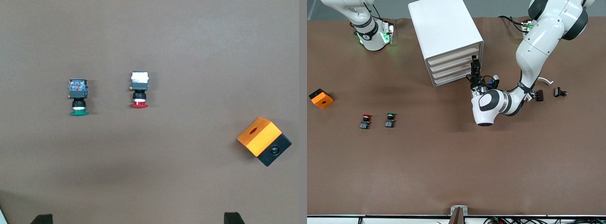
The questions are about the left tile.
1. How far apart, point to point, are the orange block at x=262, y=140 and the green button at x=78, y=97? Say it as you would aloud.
thirty-nine centimetres
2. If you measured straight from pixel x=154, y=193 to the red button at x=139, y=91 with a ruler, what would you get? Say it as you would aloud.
twenty-four centimetres
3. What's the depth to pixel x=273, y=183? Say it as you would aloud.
sixty-seven centimetres
